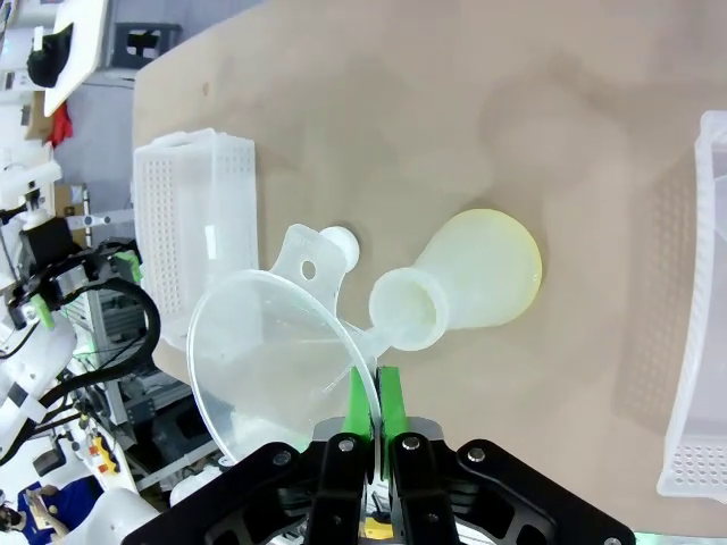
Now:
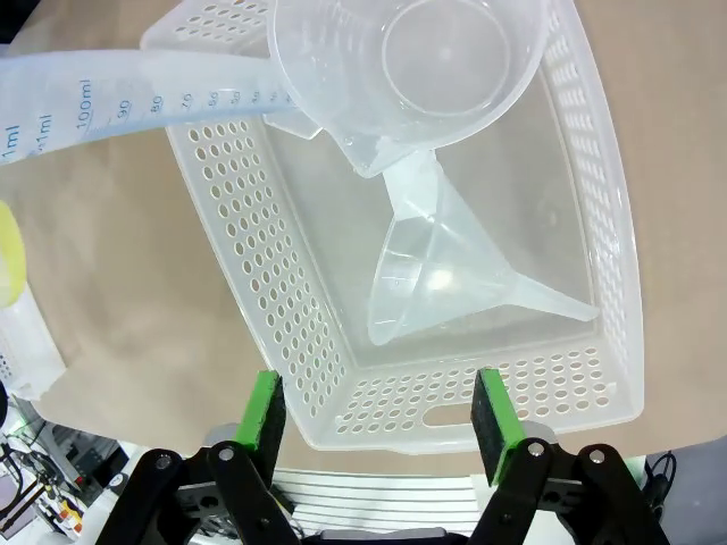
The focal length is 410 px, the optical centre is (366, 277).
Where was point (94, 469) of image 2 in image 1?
[145, 420]
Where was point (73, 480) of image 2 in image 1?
[118, 423]
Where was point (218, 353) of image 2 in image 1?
[539, 390]
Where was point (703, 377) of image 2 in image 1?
out of view
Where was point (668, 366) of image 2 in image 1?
out of view
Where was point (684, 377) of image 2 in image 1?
out of view
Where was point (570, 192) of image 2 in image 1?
out of view
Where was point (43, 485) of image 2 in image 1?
[79, 412]
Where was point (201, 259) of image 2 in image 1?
[581, 300]
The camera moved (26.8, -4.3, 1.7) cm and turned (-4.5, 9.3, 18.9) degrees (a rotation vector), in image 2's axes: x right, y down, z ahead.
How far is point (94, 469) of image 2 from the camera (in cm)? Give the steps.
Match in image 1: (145, 420)
Lens distortion: too large to triangulate
Depth by eye ≈ 150.9 cm
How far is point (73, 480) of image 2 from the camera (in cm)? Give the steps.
Match in image 1: (118, 423)
Lens distortion: too large to triangulate
Depth by eye ≈ 135.4 cm
